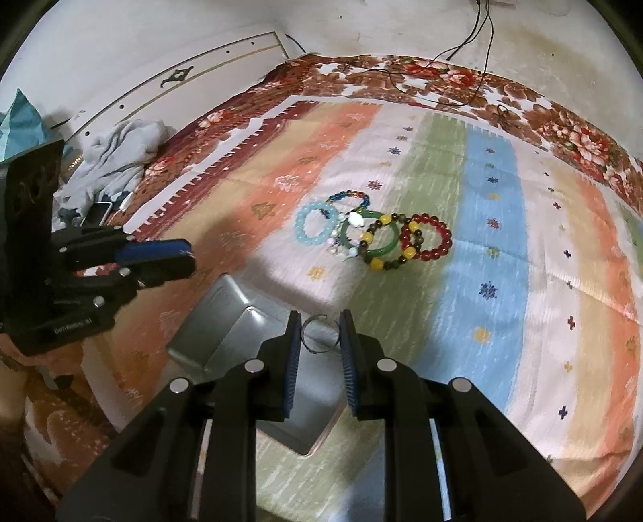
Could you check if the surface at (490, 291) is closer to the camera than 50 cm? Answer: Yes
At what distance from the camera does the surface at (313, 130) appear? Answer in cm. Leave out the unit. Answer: 49.4
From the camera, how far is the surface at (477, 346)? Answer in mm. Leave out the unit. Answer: 202
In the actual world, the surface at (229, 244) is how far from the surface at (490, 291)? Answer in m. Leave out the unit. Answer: 0.335
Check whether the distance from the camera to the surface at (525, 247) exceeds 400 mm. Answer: No
